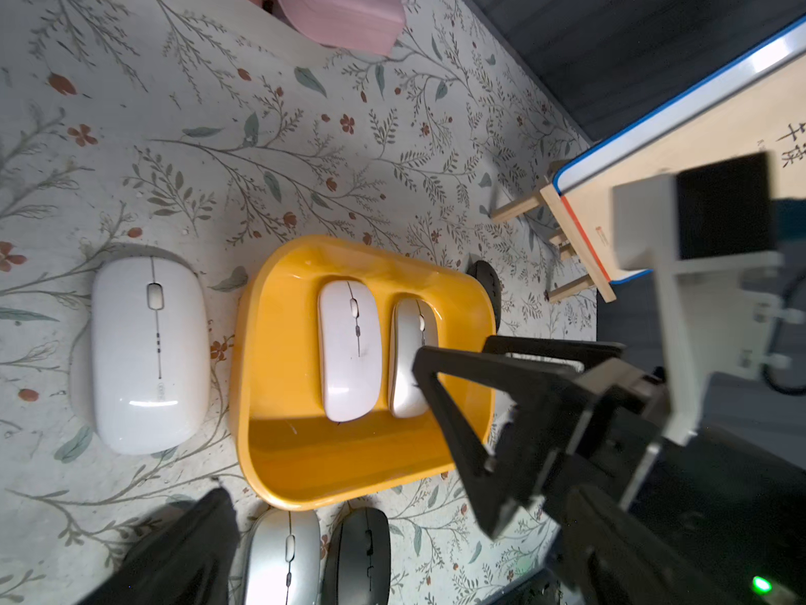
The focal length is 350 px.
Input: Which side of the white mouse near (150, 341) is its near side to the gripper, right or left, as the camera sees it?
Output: right
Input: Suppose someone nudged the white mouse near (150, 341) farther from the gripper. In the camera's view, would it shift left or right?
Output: left
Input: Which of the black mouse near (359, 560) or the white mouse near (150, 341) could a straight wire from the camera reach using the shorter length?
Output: the white mouse
